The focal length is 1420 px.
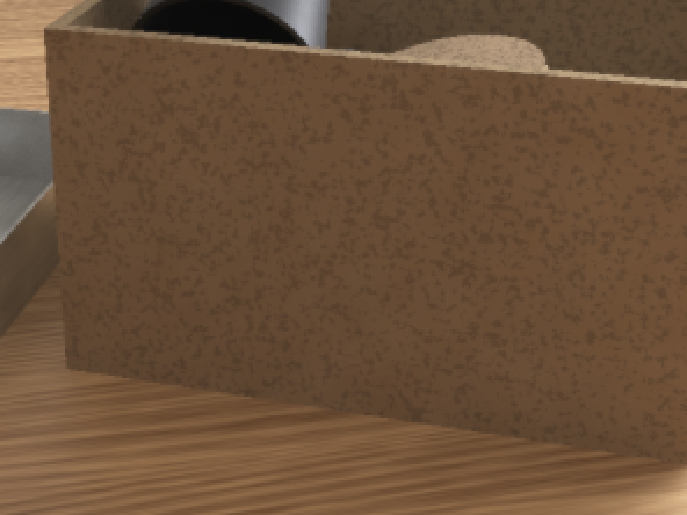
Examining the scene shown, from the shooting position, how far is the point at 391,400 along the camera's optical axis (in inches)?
25.63

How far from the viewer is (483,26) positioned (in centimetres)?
76.8

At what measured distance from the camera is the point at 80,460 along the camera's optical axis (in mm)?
613

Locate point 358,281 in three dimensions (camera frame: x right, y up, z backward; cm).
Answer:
(0.7, -1.1, -62.9)

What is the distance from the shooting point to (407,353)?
63.9 centimetres

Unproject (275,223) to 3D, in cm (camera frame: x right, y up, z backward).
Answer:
(-3.0, 1.5, -62.6)

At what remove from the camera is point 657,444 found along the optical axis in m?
0.630

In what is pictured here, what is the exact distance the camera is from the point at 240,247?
635 mm

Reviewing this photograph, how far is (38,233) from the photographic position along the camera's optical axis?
0.751 m

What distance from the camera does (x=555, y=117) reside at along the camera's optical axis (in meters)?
0.579

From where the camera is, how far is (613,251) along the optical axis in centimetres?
59.7
